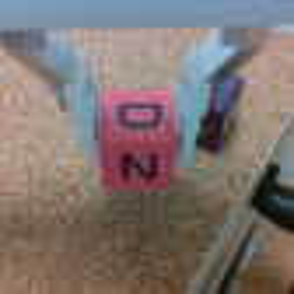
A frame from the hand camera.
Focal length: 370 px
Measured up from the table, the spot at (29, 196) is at 0.0 cm.
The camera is 17.9 cm above the table.
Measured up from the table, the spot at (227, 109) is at 3.4 cm.
